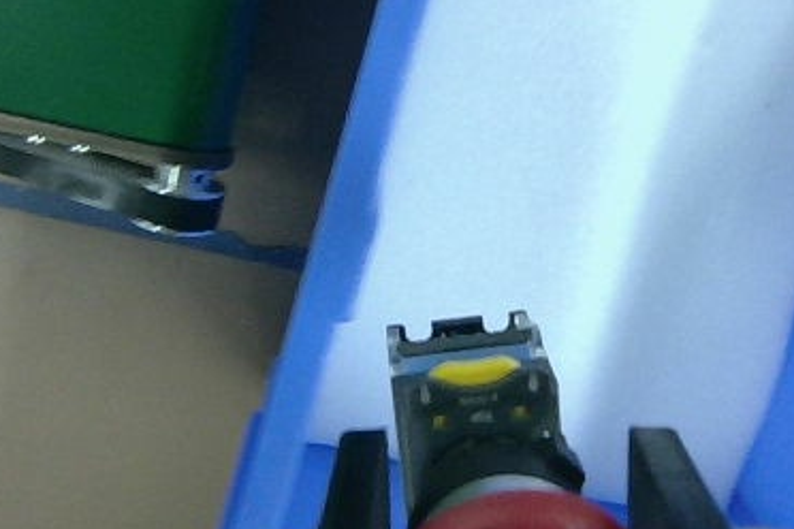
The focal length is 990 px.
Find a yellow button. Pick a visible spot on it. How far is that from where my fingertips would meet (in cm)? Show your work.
Where the fingertips would meet: pixel (508, 492), depth: about 16.0 cm
Yellow button: pixel (459, 372), depth: about 17.3 cm
Ahead = object depth - fingertip depth = 17.3 - 16.0 = 1.3 cm
Right of the fingertips: about -0.8 cm
Down from the fingertips: about -1.6 cm
Distance = sqrt(ahead^2 + right^2 + down^2) = sqrt(1.3^2 + (-0.8)^2 + (-1.6)^2) = 2.2 cm
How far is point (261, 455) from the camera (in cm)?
25.5
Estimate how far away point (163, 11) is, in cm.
29.9
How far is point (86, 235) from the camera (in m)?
0.382
